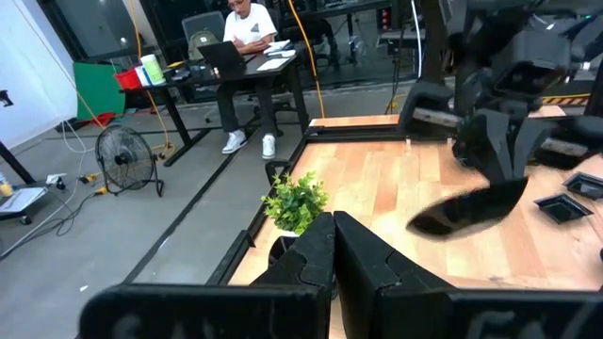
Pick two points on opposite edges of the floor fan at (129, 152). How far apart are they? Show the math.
Actual size ~ 47.7 cm
Endpoints: (129, 127), (129, 188)
Apparent size = 188 - 127 = 61 px
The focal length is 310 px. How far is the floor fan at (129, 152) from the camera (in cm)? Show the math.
Depth = focal length * actual size / apparent size = 310 * 47.7 / 61 = 242.4 cm
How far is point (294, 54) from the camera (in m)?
2.18
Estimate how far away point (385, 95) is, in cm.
308.2
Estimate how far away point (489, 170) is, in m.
0.27
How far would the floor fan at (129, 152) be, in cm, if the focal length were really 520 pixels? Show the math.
Depth = focal length * actual size / apparent size = 520 * 47.7 / 61 = 406.6 cm
